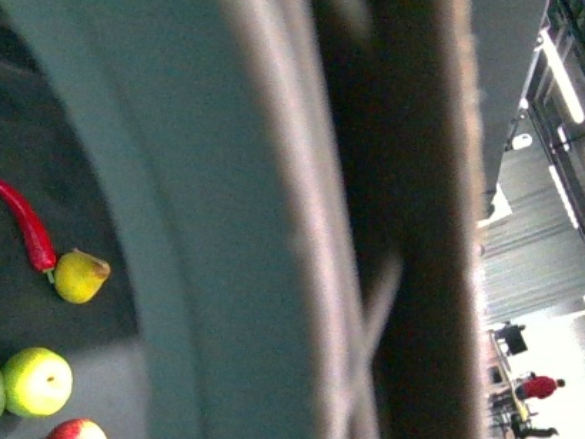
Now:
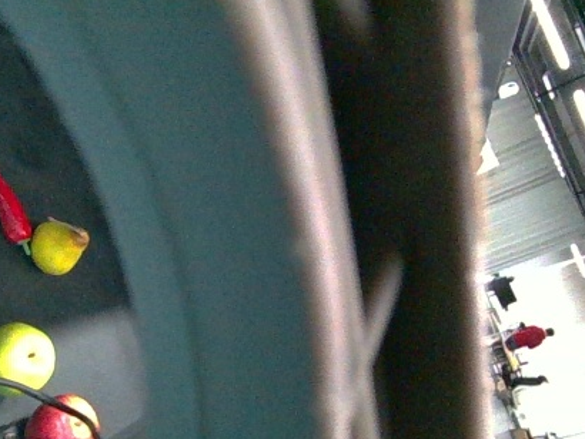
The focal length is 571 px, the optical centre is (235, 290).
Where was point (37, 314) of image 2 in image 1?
[58, 340]
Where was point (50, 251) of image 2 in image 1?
[72, 280]
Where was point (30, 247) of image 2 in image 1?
[54, 275]
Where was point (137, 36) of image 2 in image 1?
on the gripper
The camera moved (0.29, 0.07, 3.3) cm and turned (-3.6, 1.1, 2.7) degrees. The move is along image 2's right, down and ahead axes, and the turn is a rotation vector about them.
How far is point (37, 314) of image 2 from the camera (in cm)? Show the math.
Match in image 1: (58, 340)
Lens distortion: small
Corrected for the turn = (58, 340) rotated by (3.6, -1.1, -2.7) degrees = (48, 313)
Shift in x = 48 - 37 = 11 px
Pixels from centre = 48 - 235 = -187 px
Depth = (focal length · move right - pixels from centre · move ahead) / shift = (571 · 0.29 - (-187) · 3.3) / 11 = (165.59 - (-617.1)) / 11 = 782.69 / 11 = 71.2 cm
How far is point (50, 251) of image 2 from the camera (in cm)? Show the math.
Match in image 1: (72, 280)
Lens distortion: small
Corrected for the turn = (72, 280) rotated by (3.6, -1.1, -2.7) degrees = (58, 252)
Shift in x = 58 - 50 = 8 px, too small to triangulate
Depth by eye ≈ 73.4 cm
